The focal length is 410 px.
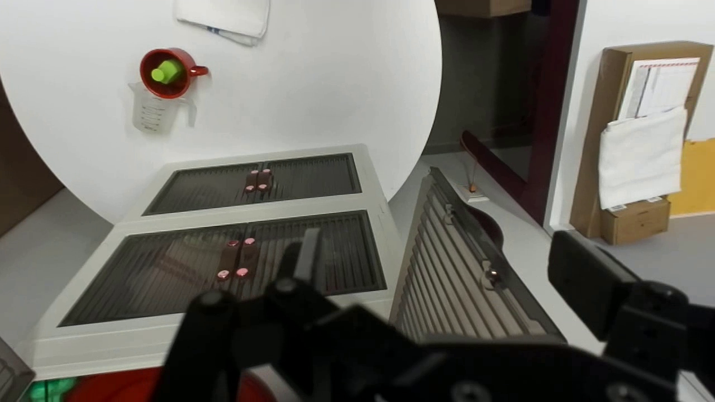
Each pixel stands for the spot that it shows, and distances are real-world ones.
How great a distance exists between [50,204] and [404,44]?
4.554ft

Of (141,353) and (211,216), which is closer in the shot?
(141,353)

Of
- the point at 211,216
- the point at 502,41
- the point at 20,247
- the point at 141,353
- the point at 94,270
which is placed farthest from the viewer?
the point at 502,41

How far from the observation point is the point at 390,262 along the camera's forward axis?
0.541 m

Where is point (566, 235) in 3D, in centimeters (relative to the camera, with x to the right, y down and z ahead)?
(7.7, 1.2, 15.1)

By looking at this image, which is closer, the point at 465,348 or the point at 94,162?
the point at 465,348

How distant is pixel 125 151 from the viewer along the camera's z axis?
882mm

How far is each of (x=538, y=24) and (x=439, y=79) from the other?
870 millimetres

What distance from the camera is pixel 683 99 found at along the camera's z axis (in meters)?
0.865

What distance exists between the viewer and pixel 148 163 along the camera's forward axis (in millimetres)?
898

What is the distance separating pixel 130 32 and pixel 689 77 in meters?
1.119

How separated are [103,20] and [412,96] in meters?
0.615

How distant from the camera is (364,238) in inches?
23.70

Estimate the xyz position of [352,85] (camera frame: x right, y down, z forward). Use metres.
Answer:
(-0.012, -0.246, 0.857)

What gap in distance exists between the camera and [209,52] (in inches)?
31.74

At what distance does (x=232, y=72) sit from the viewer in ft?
2.713

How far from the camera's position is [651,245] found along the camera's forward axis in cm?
99.2

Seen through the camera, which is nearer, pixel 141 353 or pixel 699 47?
pixel 141 353

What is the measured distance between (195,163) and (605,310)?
0.887 metres

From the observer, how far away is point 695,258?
942mm

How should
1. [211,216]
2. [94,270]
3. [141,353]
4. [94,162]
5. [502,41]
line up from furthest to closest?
[502,41], [94,162], [211,216], [94,270], [141,353]

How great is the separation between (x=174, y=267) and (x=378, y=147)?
506mm

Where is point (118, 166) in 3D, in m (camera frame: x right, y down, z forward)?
(-0.523, -0.079, 0.896)
